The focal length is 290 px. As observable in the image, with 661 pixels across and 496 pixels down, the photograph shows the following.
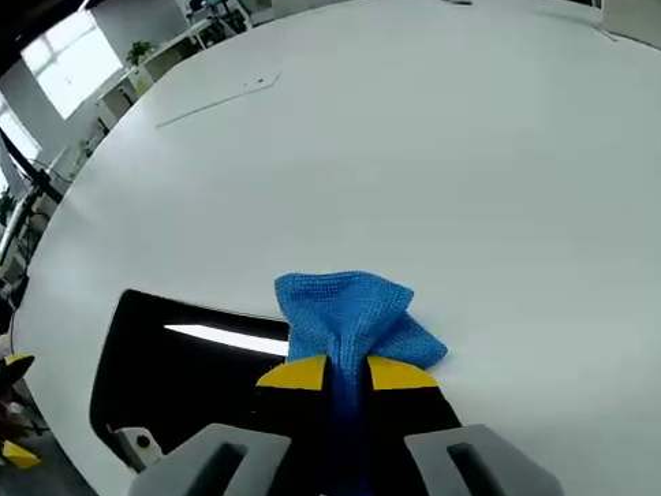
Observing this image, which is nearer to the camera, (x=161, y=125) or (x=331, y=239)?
(x=331, y=239)

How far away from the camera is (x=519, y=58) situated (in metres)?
0.26

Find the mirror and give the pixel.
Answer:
[194, 368]

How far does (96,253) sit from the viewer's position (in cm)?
30.1

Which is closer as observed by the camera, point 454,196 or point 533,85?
point 454,196

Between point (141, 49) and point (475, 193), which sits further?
point (141, 49)

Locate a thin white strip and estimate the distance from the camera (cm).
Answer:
(213, 99), 43.3 cm

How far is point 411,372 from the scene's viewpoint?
0.09 meters

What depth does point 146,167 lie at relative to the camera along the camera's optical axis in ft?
1.23

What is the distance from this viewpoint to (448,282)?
15.9 cm

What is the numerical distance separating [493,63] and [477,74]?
4.7cm

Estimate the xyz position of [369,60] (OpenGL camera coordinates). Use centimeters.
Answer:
(5.5, 26.3, -34.0)

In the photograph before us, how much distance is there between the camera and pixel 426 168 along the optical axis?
0.21 meters

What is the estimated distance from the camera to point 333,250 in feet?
0.64

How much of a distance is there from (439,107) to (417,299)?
0.643 feet

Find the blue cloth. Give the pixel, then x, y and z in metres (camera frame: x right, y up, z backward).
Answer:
(351, 316), at (0.008, -0.027, -0.109)

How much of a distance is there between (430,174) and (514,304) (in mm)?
114

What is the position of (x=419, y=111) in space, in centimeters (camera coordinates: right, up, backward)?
(8.8, 13.2, -24.8)

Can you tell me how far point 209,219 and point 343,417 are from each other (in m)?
0.22

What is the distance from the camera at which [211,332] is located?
0.18 m
